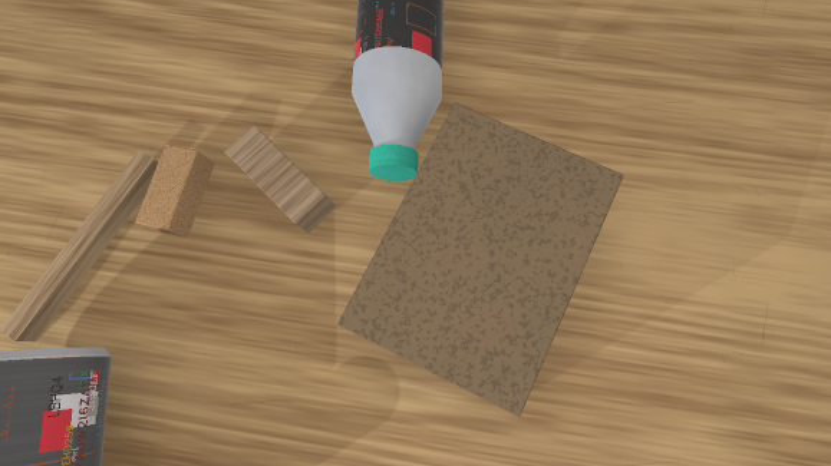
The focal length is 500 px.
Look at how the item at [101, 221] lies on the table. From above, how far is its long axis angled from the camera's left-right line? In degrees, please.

59 degrees.

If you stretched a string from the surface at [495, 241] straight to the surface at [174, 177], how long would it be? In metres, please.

0.211 m.

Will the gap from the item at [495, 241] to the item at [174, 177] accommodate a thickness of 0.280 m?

No.

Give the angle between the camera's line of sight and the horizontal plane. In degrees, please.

76 degrees.

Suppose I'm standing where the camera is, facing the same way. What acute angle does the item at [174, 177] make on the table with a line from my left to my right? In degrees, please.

76 degrees.

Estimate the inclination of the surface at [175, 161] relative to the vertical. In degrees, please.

90 degrees.

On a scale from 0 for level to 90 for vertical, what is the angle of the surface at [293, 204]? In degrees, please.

0 degrees.

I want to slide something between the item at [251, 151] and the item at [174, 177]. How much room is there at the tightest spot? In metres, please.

0.019 m.

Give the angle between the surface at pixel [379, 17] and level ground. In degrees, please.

17 degrees.

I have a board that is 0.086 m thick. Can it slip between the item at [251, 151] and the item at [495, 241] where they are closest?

No.

